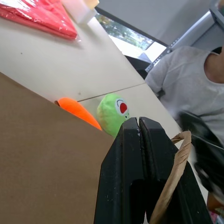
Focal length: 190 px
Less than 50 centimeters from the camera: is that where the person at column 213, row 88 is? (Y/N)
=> N
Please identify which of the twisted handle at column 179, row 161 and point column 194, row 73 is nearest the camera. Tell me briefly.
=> The closer one is the twisted handle at column 179, row 161.
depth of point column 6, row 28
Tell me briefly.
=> Estimated at 34.2 centimeters.
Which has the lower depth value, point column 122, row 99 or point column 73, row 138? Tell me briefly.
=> Going with point column 73, row 138.
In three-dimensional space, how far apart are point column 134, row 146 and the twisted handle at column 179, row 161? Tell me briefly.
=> I get 1.6 centimeters.
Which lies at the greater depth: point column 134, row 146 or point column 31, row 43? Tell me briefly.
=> Point column 31, row 43 is further away.
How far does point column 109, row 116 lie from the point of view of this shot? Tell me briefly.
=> Estimated at 34.5 centimeters.
